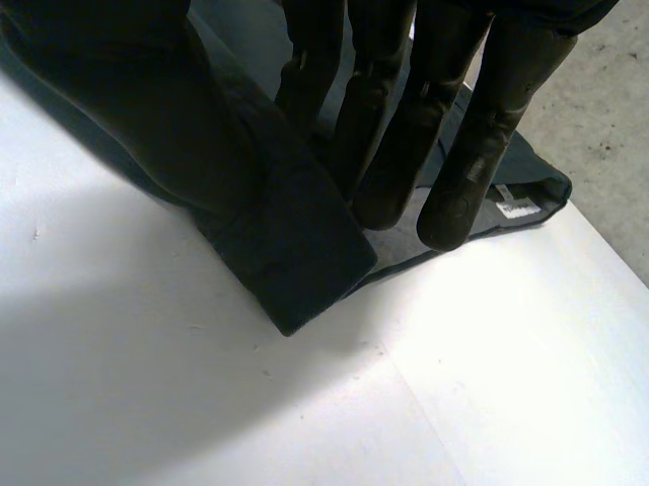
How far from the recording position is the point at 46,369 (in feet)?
0.536

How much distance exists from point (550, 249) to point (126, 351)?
382mm

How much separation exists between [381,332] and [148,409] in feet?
0.446

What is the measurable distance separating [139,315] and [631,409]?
380 millimetres

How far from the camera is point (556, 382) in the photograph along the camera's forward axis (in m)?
0.301

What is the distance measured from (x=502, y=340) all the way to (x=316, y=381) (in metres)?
0.162

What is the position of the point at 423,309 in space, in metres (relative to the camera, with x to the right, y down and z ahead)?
(0.070, 0.048, 0.273)

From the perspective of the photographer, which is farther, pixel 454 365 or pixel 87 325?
pixel 454 365

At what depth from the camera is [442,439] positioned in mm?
231

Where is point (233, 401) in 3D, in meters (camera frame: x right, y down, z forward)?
(-0.041, 0.077, 0.188)

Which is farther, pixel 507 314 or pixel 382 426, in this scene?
pixel 507 314

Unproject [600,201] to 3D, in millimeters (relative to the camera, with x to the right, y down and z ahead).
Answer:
(391, -53, 552)

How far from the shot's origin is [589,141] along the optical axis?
0.555m

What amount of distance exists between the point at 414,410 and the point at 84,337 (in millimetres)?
178

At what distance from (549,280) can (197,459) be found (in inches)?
12.75

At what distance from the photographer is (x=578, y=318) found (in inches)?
13.88

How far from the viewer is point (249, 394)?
19.3cm

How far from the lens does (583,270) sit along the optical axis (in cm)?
40.4

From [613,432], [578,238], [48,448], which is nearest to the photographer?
[48,448]

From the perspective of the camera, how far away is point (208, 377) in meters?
0.189

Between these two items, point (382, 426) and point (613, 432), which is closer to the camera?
point (382, 426)

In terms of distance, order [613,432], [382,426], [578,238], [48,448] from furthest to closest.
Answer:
[578,238], [613,432], [382,426], [48,448]

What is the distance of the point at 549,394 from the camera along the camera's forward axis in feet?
0.954
